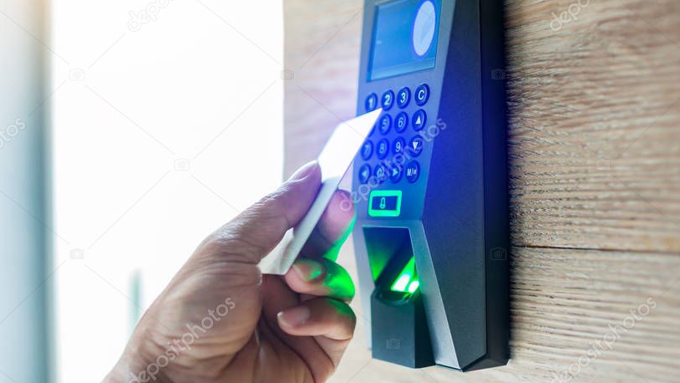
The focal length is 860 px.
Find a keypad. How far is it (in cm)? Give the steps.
Position in the image: (403, 140)
Edge pixels: (382, 184), (409, 87)
Size in the image = √((409 − 382)² + (184 − 87)²) = 101 px
True size ≈ 4.4 cm
Distance from the camera = focal length × true size / size in the image = 860 × 4.4 / 101 = 37.5 cm
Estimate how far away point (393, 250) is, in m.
0.40
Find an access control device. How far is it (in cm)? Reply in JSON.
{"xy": [435, 169], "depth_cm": 36.1}
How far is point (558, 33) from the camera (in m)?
0.36
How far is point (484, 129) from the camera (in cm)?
36.6
